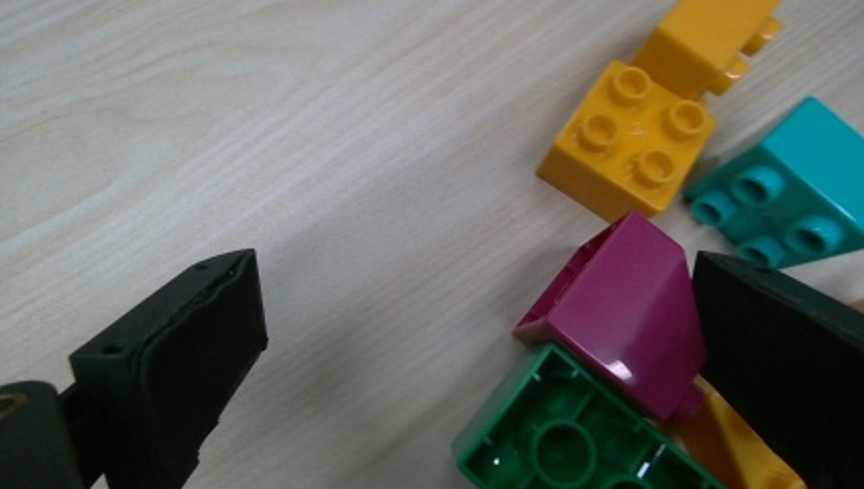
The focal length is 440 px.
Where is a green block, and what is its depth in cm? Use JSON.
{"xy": [555, 432], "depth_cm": 7.9}
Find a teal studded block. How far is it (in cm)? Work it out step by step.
Location: (791, 184)
Opposite edges: (754, 144), (836, 253)
Size in the image = sqrt((836 - 754)**2 + (253 - 144)**2) = 136 px
Real size ~ 3.0 cm
Depth = focal length * real size / size in the image = 440 * 3.0 / 136 = 9.7 cm
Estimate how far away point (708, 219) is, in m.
0.121
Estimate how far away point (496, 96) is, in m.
0.135
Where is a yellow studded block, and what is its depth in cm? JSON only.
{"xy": [626, 139], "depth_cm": 11.1}
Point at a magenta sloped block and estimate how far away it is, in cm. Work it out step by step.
Location: (626, 310)
Opposite edges: (601, 376), (679, 244)
Size in the image = sqrt((679 - 601)**2 + (376 - 244)**2) = 153 px
Real size ~ 3.0 cm
Depth = focal length * real size / size in the image = 440 * 3.0 / 153 = 8.6 cm
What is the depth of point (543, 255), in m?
0.123
